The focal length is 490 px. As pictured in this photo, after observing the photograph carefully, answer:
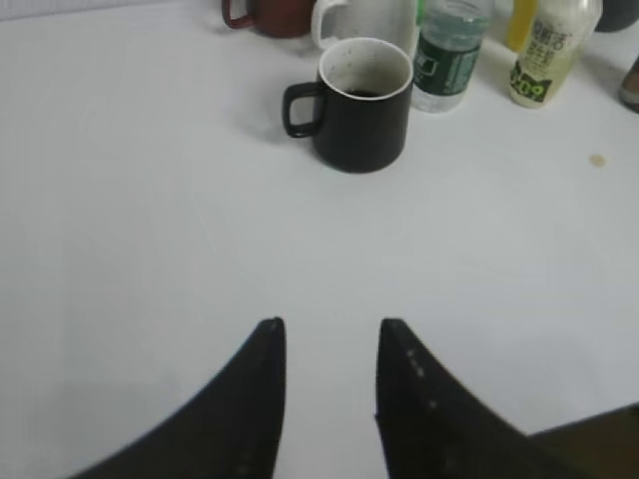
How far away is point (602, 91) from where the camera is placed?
53.5 centimetres

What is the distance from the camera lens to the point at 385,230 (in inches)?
16.43

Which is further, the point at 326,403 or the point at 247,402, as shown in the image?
the point at 326,403

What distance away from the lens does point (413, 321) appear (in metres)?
0.369

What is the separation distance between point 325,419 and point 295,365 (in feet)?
0.137

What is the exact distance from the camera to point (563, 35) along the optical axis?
447 mm

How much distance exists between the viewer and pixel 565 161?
47.1cm

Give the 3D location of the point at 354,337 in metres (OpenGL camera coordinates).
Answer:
(0.026, -0.084, -0.360)

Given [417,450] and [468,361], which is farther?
[468,361]

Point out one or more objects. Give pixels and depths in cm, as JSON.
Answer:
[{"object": "black cup", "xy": [361, 105], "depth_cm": 39.5}]

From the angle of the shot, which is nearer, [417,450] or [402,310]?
[417,450]

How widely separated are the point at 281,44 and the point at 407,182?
9.44 inches

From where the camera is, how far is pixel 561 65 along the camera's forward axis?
18.56 inches

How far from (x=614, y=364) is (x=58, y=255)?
42.6 cm

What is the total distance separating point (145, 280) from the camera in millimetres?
382

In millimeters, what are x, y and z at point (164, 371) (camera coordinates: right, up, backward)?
(-107, -103, -342)

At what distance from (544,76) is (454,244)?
0.676 ft

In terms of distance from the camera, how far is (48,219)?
1.357 feet
